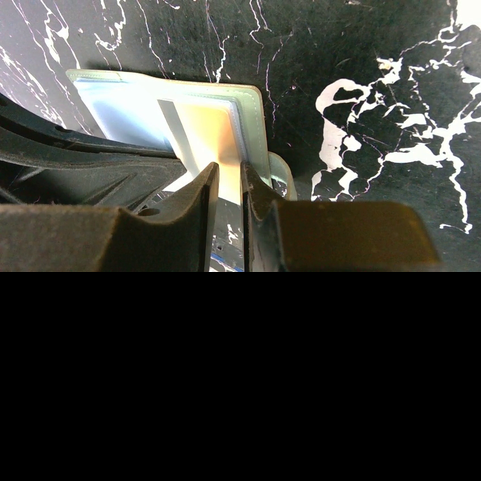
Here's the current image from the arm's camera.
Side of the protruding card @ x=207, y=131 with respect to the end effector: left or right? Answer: left
